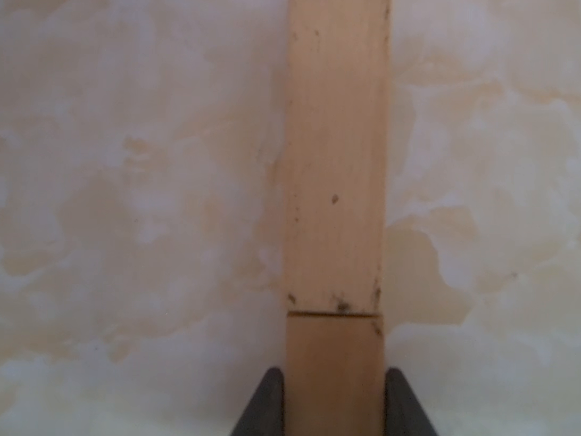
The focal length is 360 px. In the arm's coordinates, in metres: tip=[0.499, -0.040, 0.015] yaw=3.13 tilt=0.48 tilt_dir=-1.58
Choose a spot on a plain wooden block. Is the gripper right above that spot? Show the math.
Plain wooden block: at (334, 420)
Going straight down, the gripper lands at: (334, 385)
Gap right in the picture ≈ 0.000 m
Gap up in the picture ≈ 0.001 m
Picture right, in the arm's axes = (cos(yaw), sin(yaw)) = (cos(3.13), sin(3.13)) = (-1.000, 0.012)
Picture up, in the arm's axes = (-sin(yaw), cos(yaw)) = (-0.012, -1.000)
Move = gap right × picture right + gap up × picture up = 0.000 × (-1.000, 0.012) + 0.001 × (-0.012, -1.000) = (0.000, -0.001) m
New position = tip + move = (0.499, -0.040) + (0.000, -0.001) = (0.499, -0.041) m
Length of the move = √(0.000² + (-0.001)²) = 0.001 m
Lined up (within 0.02 m)? 0.001 < 0.02, so yes
